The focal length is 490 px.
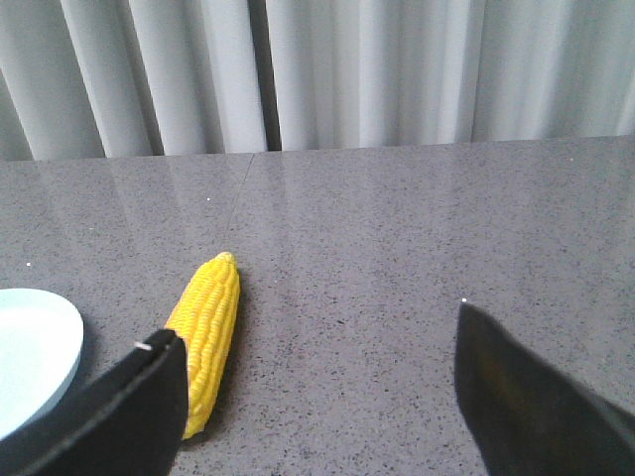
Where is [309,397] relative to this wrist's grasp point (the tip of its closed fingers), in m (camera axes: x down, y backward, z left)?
(0.087, -0.224, 0.007)

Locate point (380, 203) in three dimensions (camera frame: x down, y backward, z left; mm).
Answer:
(-26, -565, -77)

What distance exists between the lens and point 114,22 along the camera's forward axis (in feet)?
2.113

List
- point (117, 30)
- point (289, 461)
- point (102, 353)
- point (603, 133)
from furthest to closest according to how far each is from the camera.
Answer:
point (603, 133), point (117, 30), point (102, 353), point (289, 461)

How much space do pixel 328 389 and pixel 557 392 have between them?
280mm

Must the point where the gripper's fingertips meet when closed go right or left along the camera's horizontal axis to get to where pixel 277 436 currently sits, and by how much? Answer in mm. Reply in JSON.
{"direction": "left", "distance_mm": 27}

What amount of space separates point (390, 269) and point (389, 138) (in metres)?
0.303

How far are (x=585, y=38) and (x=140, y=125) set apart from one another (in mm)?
621

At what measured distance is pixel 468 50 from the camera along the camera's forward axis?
63.4cm

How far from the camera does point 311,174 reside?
0.642 m

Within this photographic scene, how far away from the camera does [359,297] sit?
42.7cm

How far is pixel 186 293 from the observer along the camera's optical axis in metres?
0.380

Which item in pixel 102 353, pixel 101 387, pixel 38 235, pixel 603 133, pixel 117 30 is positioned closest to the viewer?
pixel 101 387

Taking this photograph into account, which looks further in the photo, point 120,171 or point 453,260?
point 120,171

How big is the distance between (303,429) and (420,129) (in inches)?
19.58

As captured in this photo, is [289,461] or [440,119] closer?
[289,461]

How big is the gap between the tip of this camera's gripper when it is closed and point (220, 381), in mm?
264

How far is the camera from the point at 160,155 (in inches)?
29.47

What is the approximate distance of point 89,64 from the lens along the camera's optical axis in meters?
0.654

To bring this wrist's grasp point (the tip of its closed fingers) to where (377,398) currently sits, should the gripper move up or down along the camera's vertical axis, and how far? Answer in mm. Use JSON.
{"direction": "down", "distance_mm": 86}

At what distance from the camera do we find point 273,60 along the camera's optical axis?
657 millimetres

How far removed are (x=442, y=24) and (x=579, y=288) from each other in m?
0.377

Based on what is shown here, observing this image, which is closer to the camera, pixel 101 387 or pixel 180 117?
pixel 101 387

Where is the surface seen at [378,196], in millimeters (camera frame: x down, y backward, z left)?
(-35, -579, -76)

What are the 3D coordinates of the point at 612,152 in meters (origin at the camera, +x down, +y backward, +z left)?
(-0.097, -0.641, -0.388)

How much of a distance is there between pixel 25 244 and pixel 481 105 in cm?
60.1

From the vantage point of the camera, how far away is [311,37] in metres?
0.649
